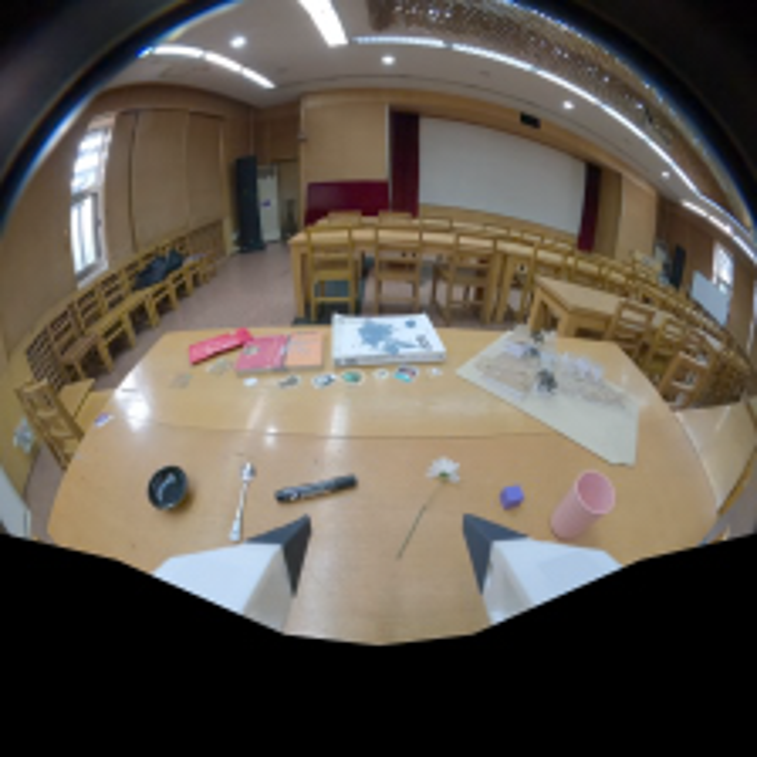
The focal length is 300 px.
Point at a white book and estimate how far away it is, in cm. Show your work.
Position in the image: (386, 339)
Edges: (332, 341), (441, 341)
Span in the image = 441 - 332 = 109 px
True span ≈ 28.9 cm
Depth = focal length · true span / span in the image = 300 · 28.9 / 109 = 79.5 cm
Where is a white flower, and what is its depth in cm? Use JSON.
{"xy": [441, 471], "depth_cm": 48.7}
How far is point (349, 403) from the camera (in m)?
0.627
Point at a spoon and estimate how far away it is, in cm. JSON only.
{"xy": [241, 501], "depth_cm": 42.6}
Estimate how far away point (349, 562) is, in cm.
36.1
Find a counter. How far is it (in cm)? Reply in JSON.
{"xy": [390, 430], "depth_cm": 56.9}
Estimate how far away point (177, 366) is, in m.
0.726
